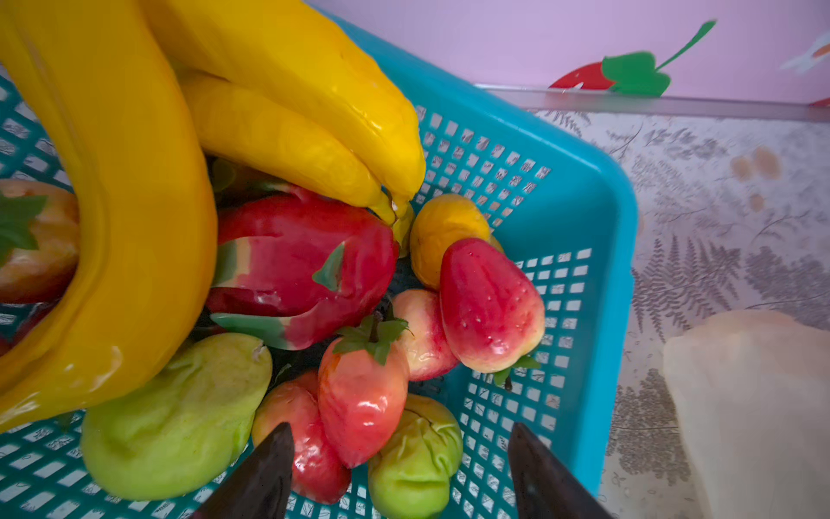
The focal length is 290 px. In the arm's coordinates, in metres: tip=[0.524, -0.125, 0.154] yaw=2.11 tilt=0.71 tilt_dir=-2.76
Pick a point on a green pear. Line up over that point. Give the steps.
Green pear: pixel (162, 438)
Going straight down, the gripper lands at: (386, 408)
Offset right in the picture ≈ -0.096 m
Offset up in the picture ≈ -0.008 m
Picture right, in the arm's axes = (cos(yaw), sin(yaw)) = (cos(2.11), sin(2.11)) = (-0.513, 0.858)
Picture up, in the arm's axes = (-sin(yaw), cos(yaw)) = (-0.858, -0.513)
Move = offset right * picture right + offset up * picture up = -0.096 * (-0.513, 0.858) + (-0.008) * (-0.858, -0.513) = (0.056, -0.078) m
New position = tip + move = (0.524, -0.125) + (0.056, -0.078) = (0.580, -0.203) m
Distance to move = sqrt(0.056^2 + (-0.078)^2) = 0.096 m
Lined up before the move (within 0.02 m)? 0.096 >= 0.02, so no
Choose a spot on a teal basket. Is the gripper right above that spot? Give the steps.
Teal basket: pixel (551, 193)
Going straight down, the gripper lands at: (386, 408)
Offset right in the picture ≈ 0.109 m
Offset up in the picture ≈ 0.119 m
Picture right, in the arm's axes = (cos(yaw), sin(yaw)) = (cos(2.11), sin(2.11)) = (-0.513, 0.858)
Picture up, in the arm's axes = (-sin(yaw), cos(yaw)) = (-0.858, -0.513)
Move = offset right * picture right + offset up * picture up = 0.109 * (-0.513, 0.858) + 0.119 * (-0.858, -0.513) = (-0.158, 0.032) m
New position = tip + move = (0.524, -0.125) + (-0.158, 0.032) = (0.366, -0.093) m
Distance to move = sqrt((-0.158)^2 + 0.032^2) = 0.161 m
Lined up (within 0.02 m)? 0.161 >= 0.02, so no
